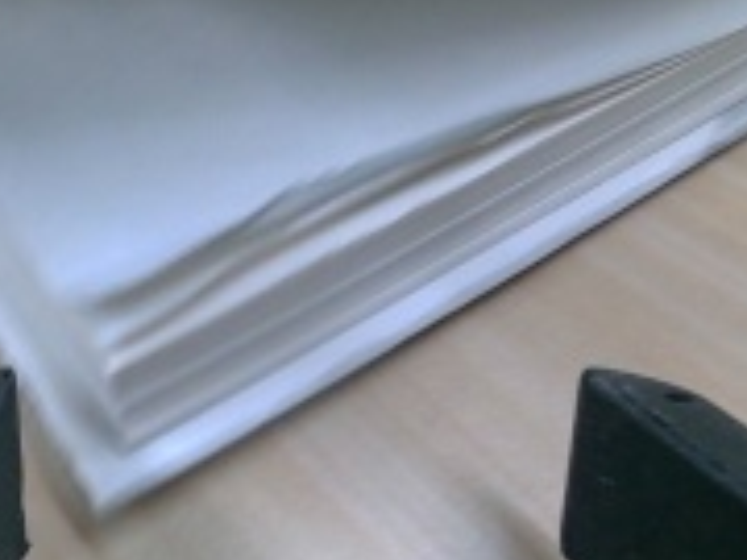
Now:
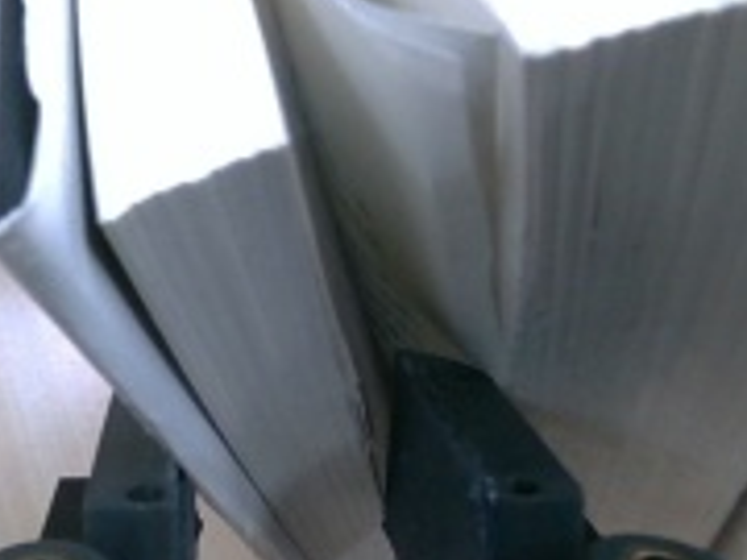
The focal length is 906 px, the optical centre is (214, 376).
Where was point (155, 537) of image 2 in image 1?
on the gripper
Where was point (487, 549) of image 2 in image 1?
on the gripper
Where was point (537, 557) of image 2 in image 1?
on the gripper
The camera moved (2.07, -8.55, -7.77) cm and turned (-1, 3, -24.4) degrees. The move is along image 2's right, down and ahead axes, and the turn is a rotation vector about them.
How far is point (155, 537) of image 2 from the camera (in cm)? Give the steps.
Match in image 1: it moves with the camera, so can't triangulate
Depth by eye ≈ 7.6 cm
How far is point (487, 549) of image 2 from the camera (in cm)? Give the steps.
Match in image 1: it moves with the camera, so can't triangulate
Depth by eye ≈ 7.4 cm
